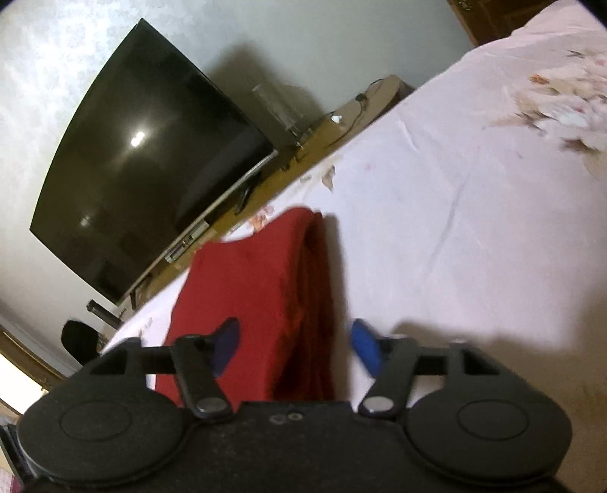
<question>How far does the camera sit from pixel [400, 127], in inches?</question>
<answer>14.5</answer>
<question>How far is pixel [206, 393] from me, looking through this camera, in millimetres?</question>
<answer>61</answer>
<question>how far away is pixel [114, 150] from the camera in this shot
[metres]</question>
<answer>0.845</answer>
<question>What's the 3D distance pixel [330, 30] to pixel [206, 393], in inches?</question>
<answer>49.0</answer>
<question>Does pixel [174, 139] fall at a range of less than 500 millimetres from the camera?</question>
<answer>Nope</answer>
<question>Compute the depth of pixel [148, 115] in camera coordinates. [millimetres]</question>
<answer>789</answer>
